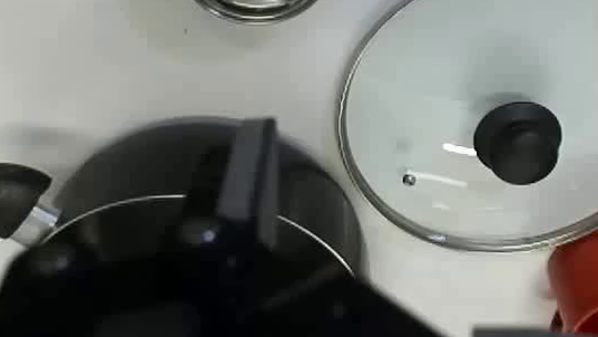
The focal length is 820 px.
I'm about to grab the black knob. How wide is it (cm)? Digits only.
6.3
